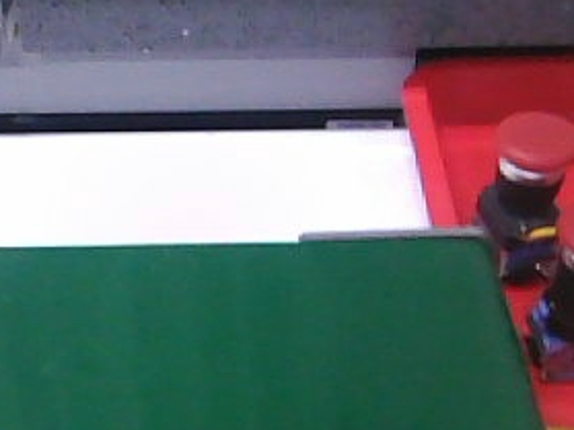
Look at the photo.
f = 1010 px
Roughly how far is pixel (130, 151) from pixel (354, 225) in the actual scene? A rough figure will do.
14 centimetres
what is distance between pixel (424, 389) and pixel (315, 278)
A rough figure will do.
6 centimetres
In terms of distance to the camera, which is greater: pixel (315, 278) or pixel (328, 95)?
Pixel (328, 95)
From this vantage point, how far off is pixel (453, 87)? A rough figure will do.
58 centimetres
